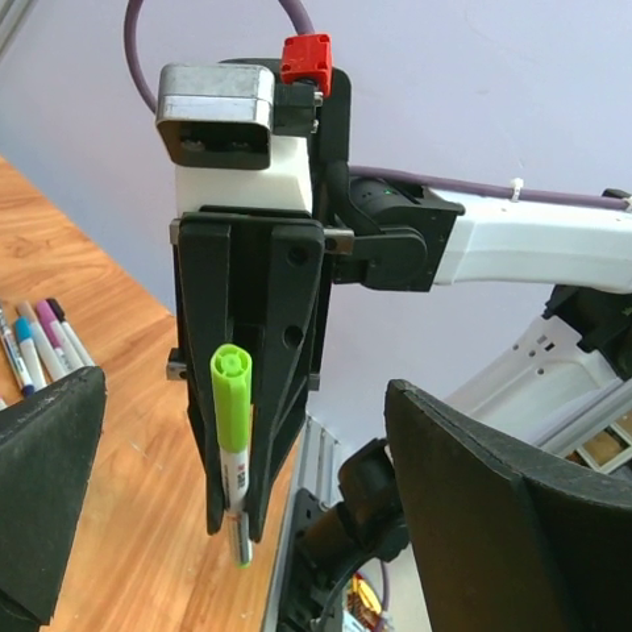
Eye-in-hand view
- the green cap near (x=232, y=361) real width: 0.01 m
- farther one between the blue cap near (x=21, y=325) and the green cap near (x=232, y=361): The blue cap
